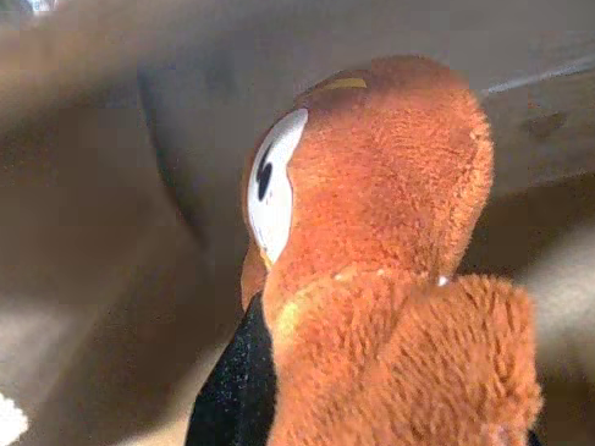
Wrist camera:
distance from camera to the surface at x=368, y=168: 74 millimetres
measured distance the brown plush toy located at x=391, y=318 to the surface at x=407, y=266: 7 millimetres
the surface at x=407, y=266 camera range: 60 millimetres
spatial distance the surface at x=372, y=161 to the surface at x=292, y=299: 26 millimetres
